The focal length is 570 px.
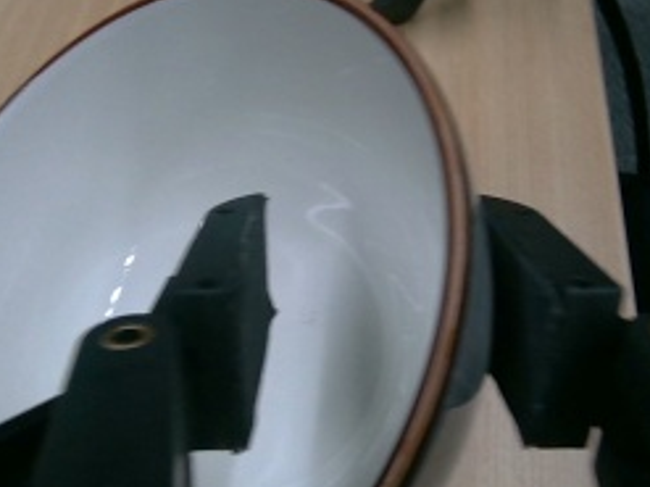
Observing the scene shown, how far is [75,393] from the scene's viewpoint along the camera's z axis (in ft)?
0.213

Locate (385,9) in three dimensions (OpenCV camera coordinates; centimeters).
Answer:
(2.8, -10.7, 26.5)

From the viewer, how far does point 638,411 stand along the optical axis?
6.8cm

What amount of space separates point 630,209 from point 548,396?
0.289 m

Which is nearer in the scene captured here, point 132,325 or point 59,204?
point 132,325

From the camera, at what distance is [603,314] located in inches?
2.96

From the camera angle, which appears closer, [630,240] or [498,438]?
[498,438]

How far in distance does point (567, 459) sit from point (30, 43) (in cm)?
30.8

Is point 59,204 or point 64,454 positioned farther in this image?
point 59,204

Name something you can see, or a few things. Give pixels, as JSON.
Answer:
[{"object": "bowl", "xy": [169, 172]}]

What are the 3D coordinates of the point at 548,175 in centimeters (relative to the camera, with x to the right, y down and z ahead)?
(9.1, -2.8, 23.1)

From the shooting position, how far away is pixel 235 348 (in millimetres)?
80

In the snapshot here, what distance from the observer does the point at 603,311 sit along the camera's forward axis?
0.247 ft

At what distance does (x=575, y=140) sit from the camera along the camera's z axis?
0.237 m

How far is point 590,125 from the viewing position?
9.47 inches

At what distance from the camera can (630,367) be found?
0.234 ft

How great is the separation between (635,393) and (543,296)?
0.054 ft

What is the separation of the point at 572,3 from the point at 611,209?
115mm
